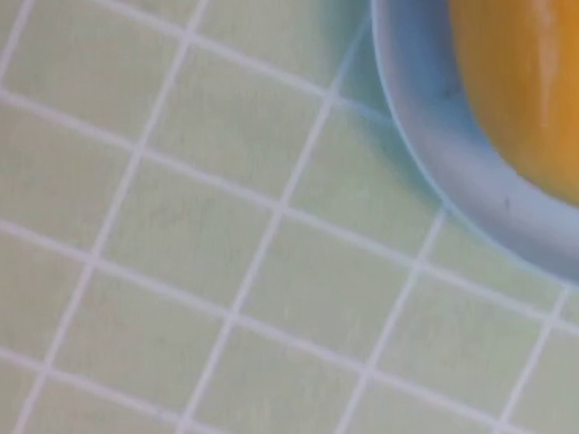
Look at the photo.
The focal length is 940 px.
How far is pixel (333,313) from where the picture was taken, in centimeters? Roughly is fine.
The camera sees pixel (333,313) at a depth of 31 cm.
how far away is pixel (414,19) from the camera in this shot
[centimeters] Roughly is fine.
Pixel (414,19) lies at roughly 29 cm from the camera.
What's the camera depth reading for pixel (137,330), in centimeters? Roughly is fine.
The depth of pixel (137,330) is 32 cm.
